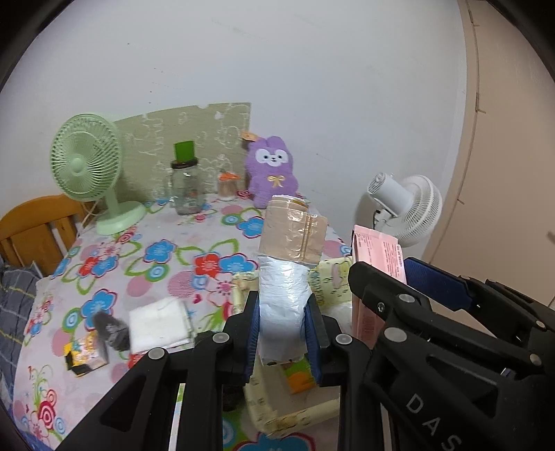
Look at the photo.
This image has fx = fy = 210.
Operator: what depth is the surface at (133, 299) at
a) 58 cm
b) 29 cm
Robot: b
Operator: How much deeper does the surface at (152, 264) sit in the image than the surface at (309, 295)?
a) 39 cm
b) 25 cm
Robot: b
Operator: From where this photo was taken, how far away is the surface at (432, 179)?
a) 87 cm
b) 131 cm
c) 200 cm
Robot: a
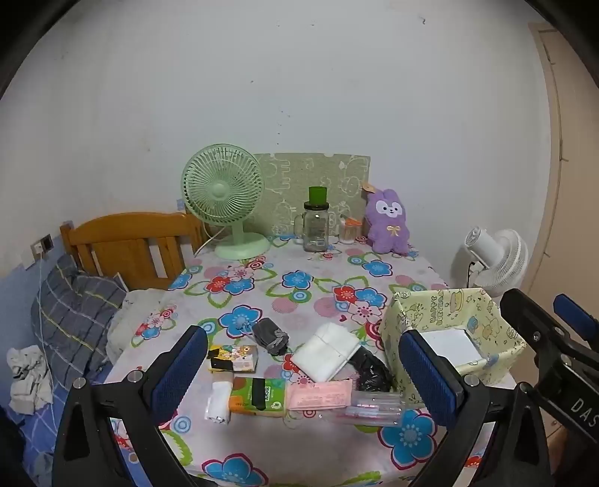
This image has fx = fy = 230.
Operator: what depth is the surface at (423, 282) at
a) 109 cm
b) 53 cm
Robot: b
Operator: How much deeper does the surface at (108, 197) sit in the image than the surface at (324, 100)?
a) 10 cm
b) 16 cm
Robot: a
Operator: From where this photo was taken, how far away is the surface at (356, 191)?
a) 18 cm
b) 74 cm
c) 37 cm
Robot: b
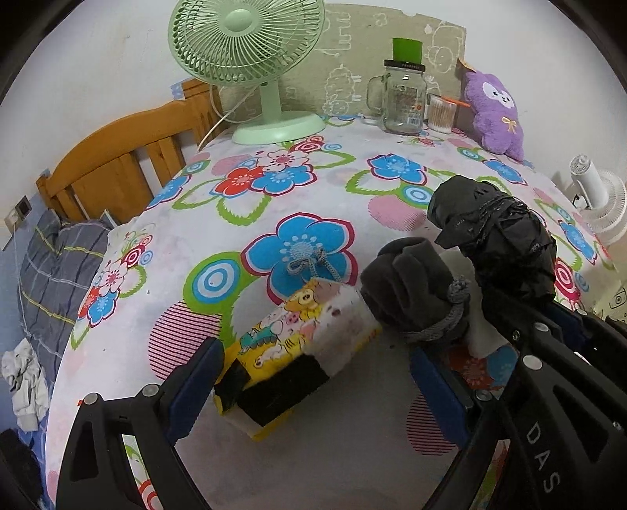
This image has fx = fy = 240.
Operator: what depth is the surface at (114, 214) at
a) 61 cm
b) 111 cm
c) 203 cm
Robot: a
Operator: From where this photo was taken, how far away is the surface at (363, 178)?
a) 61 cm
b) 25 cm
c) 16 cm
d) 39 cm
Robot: b
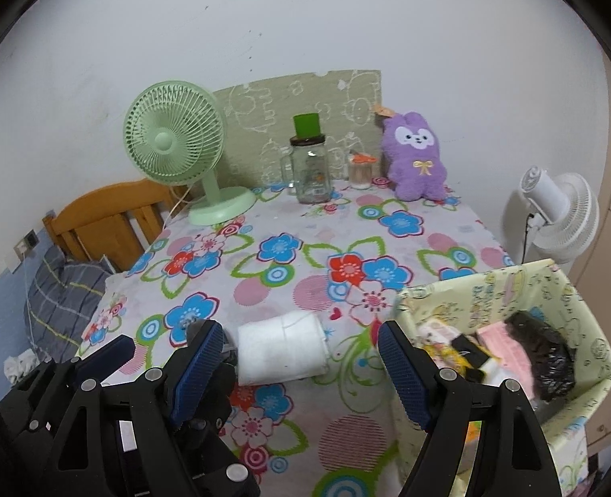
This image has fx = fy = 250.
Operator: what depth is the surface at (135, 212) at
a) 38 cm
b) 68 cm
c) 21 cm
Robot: b
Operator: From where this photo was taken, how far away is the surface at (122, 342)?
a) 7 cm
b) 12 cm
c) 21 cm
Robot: b
